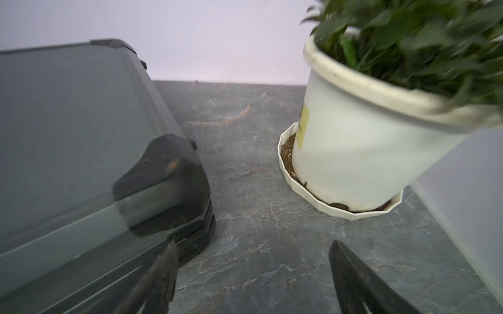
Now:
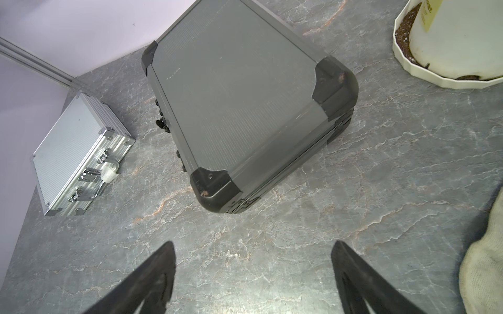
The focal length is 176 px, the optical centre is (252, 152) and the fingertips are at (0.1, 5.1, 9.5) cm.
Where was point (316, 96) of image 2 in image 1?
[119, 185]
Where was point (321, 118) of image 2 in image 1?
[111, 231]
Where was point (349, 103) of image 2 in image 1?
[182, 208]
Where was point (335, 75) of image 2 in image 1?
[166, 159]
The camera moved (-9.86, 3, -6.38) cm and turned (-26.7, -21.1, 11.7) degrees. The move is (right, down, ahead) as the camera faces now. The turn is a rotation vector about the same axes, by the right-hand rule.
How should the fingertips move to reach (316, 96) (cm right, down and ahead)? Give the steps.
Same point in image 1: (119, 185)
Lens distortion: small
Corrected for the turn = (119, 185) rotated by (26.7, 21.1, -11.7) degrees = (202, 119)
Disparity in x = 202 - 316 = -114 px
Pixels from centre = 202 - 252 = -50 px
Depth = (focal length × move right - pixels from centre × move ahead) / disparity = (176 × (-9.86) - (-50) × (-6.38)) / (-114) = (-1735.36 - 319) / (-114) = -2054.36 / (-114) = 18.0 cm
Right of the camera ≈ 6.5 cm
Down from the camera ≈ -5.4 cm
Offset = (right, down, depth) - fingertips = (6.5, -5.4, 18.0) - (0.1, 5.1, 9.5) = (6.4, -10.5, 8.5) cm
Between the fingers? no
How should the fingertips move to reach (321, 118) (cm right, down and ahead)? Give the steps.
Same point in image 1: (111, 231)
Lens distortion: small
Corrected for the turn = (111, 231) rotated by (26.7, 21.1, -11.7) degrees = (211, 153)
Disparity in x = 211 - 321 = -110 px
Pixels from centre = 211 - 252 = -41 px
Depth = (focal length × move right - pixels from centre × move ahead) / disparity = (176 × (-9.86) - (-41) × (-6.38)) / (-110) = (-1735.36 - 261.58) / (-110) = -1996.94 / (-110) = 18.2 cm
Right of the camera ≈ 7.1 cm
Down from the camera ≈ -3.3 cm
Offset = (right, down, depth) - fingertips = (7.1, -3.3, 18.2) - (0.1, 5.1, 9.5) = (7.0, -8.4, 8.7) cm
Between the fingers? no
